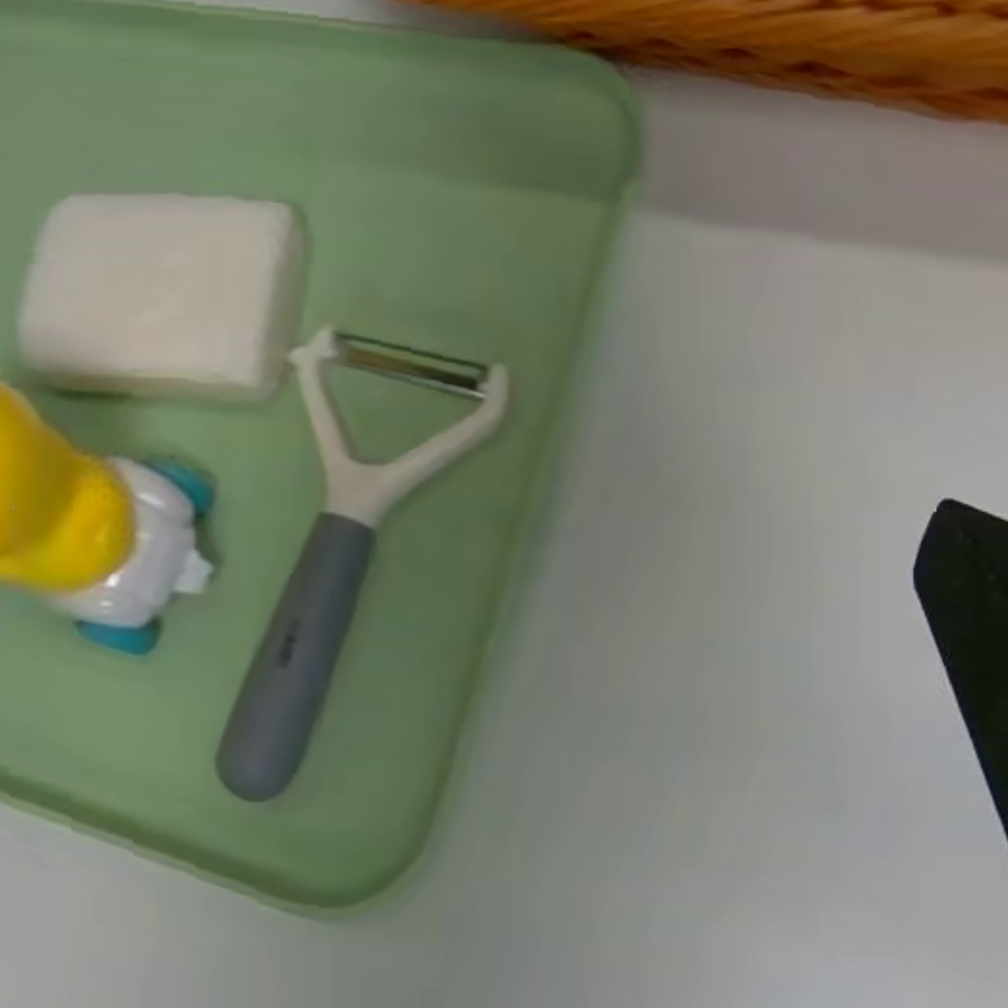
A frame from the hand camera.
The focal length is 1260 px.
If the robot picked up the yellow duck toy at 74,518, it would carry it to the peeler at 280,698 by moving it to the right in the frame.
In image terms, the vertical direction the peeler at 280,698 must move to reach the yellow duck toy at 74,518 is up.
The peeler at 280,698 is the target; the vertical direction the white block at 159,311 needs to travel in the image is down.
